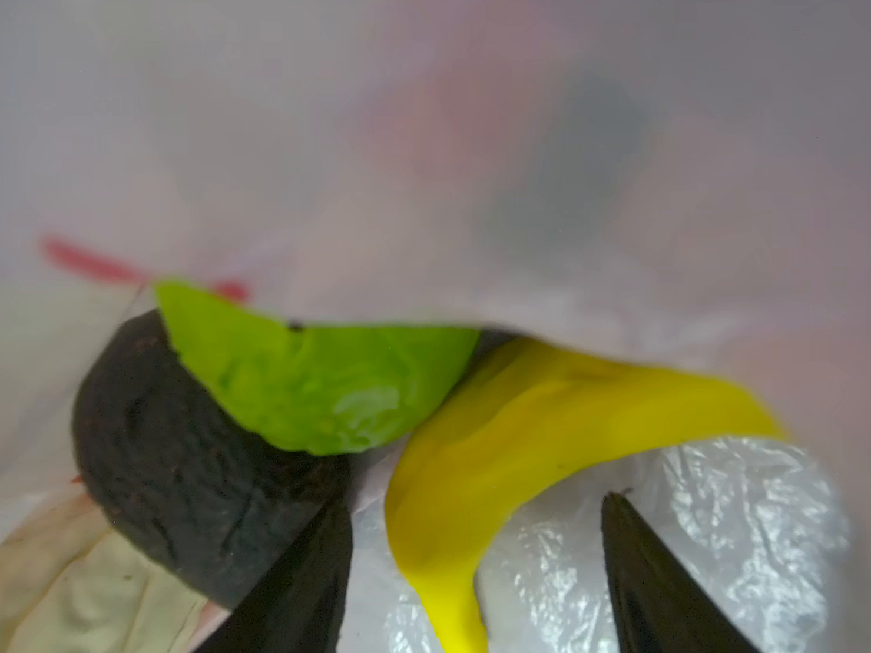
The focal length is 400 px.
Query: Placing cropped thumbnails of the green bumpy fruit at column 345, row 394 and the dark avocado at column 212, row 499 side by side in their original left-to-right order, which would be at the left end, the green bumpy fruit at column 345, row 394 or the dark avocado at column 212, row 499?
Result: the dark avocado
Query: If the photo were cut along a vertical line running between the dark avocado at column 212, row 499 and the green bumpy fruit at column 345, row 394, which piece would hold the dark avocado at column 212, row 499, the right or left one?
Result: left
